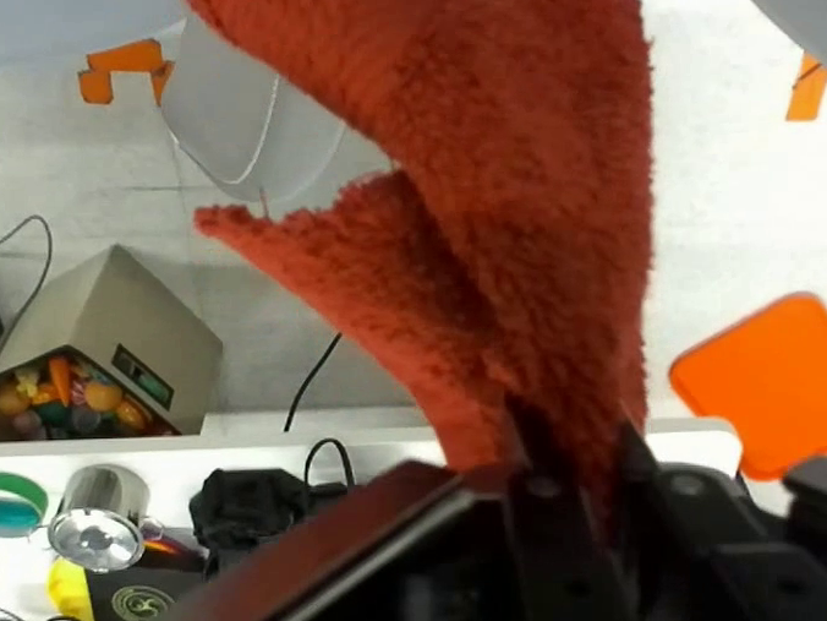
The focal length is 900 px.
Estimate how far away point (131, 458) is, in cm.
95.3
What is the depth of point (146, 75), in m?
1.330
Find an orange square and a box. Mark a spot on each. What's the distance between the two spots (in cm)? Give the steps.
Orange square: pixel (783, 381), depth ≈ 157.6 cm
Box: pixel (153, 326), depth ≈ 147.4 cm
Offset in the image plane ≈ 108.0 cm
Depth offset = 157.6 − 147.4 = 10.2 cm
Total distance = √(offset in the image plane² + depth offset²) = √(108.0² + 10.2²) = 108.5 cm
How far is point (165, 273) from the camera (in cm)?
153.4
